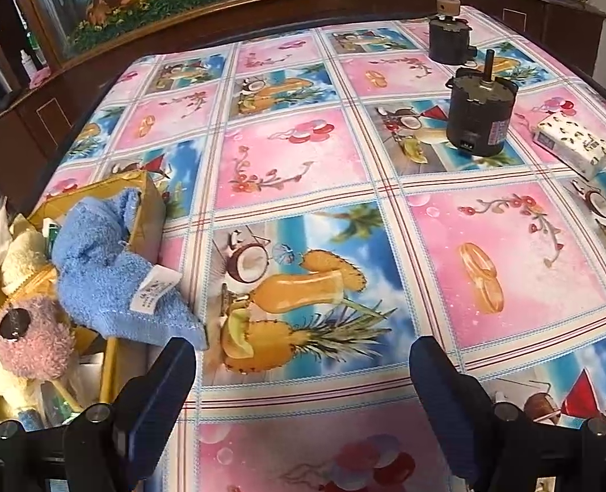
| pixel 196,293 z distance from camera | 0.23m |
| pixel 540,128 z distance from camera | 0.26m |
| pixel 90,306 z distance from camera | 0.17m |
